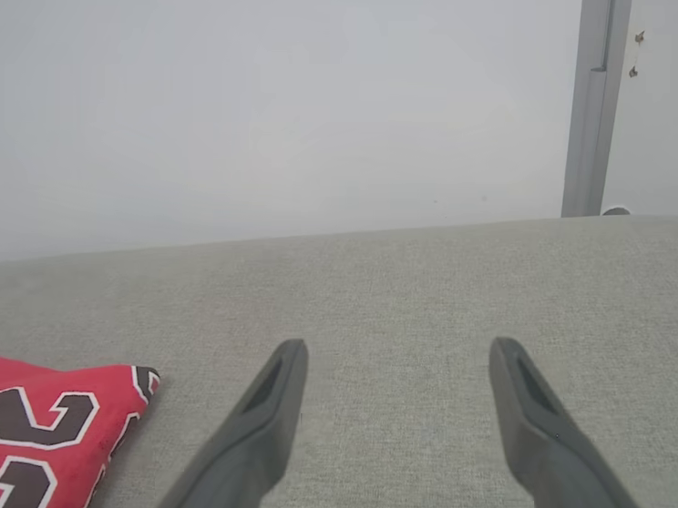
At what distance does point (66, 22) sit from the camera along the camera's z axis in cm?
57.1

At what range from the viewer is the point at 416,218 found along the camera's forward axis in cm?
64.9

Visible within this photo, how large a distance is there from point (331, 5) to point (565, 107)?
31.0cm

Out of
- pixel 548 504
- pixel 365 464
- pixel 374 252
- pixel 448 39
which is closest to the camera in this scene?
pixel 548 504

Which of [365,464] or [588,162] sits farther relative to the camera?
[588,162]

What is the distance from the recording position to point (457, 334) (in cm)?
29.7

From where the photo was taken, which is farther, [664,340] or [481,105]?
[481,105]

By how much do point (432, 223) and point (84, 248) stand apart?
0.538 m

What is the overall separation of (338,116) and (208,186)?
0.698 ft

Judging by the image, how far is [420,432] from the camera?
0.239m

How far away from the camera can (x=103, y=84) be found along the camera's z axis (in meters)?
0.605

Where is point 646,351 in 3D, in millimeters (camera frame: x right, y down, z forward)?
(193, 62, 260)

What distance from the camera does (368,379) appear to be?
0.277m

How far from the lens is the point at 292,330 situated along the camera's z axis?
329 millimetres

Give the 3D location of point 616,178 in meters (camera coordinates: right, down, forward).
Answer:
(0.402, -0.109, 0.616)

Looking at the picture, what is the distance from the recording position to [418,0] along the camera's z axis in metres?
0.508

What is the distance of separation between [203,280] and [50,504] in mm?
229

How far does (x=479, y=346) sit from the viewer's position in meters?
0.284

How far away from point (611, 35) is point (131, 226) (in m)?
0.706

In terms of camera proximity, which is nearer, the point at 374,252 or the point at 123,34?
the point at 374,252

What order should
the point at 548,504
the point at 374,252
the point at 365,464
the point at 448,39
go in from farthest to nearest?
the point at 448,39
the point at 374,252
the point at 365,464
the point at 548,504

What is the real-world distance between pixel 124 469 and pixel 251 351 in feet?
0.328

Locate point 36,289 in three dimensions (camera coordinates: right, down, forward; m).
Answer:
(-0.303, 0.036, 0.480)
